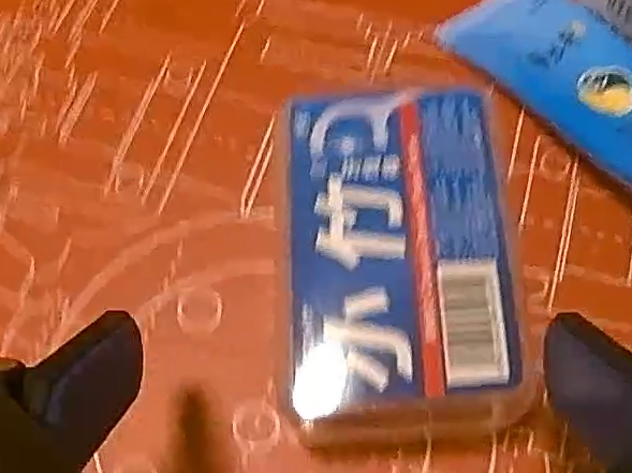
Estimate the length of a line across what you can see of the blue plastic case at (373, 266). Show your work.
Real span: about 5.0 cm
Edges: (288, 271), (515, 260)
Apparent span = sqrt((515 - 288)^2 + (271 - 260)^2) = 227 px
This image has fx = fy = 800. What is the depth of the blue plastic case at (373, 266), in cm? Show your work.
Depth = focal length * real span / apparent span = 800 * 5.0 / 227 = 17.6 cm
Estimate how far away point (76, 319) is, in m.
0.20
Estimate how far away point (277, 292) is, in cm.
20.3
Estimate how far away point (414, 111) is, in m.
0.19
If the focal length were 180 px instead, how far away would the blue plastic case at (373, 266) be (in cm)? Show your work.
Depth = focal length * real span / apparent span = 180 * 5.0 / 227 = 4.0 cm
